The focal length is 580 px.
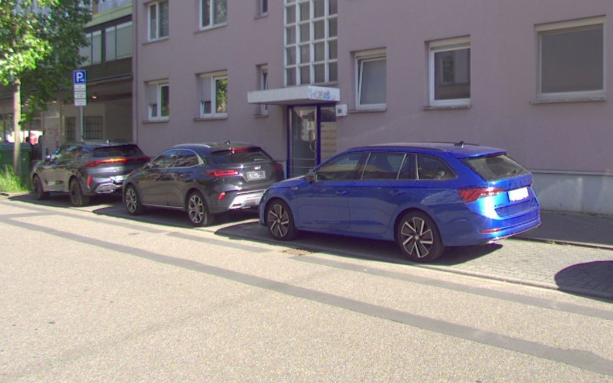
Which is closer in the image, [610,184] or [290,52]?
[610,184]

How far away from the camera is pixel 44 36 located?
2177cm

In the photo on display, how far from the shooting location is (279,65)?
15.9 meters

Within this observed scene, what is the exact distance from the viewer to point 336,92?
14.1 metres

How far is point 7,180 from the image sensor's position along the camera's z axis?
66.2 feet

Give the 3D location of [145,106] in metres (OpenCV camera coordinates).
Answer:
(-5.73, -3.01, 21.58)

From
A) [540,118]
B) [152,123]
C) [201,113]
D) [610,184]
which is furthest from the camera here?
[152,123]

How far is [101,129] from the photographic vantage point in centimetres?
3071

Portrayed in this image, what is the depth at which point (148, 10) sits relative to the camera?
21381 millimetres

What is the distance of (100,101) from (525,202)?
82.7 ft

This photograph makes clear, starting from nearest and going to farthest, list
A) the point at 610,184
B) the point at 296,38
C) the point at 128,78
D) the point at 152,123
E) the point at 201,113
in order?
the point at 610,184 < the point at 296,38 < the point at 201,113 < the point at 152,123 < the point at 128,78

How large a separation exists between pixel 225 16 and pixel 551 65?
1010cm

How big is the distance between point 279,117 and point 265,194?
6681mm

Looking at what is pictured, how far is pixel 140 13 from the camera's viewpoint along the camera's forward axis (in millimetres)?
21336

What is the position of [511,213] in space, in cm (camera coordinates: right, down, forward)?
(250, 27, 696)

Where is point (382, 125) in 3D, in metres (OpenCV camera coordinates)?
(1.77, -1.47, 13.25)

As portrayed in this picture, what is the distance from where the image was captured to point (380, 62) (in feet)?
45.1

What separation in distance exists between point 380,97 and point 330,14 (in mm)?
2640

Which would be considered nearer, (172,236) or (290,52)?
(172,236)

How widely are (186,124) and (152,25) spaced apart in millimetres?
4588

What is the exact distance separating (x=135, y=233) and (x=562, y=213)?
756 cm

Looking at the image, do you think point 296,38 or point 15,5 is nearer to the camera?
point 296,38

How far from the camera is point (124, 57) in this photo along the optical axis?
26909mm
